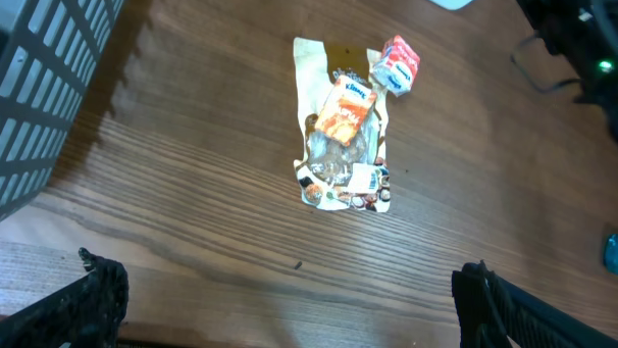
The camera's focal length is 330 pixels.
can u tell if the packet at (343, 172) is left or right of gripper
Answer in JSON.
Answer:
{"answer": "right"}
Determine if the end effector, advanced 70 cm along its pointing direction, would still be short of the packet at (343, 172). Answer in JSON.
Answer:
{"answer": false}
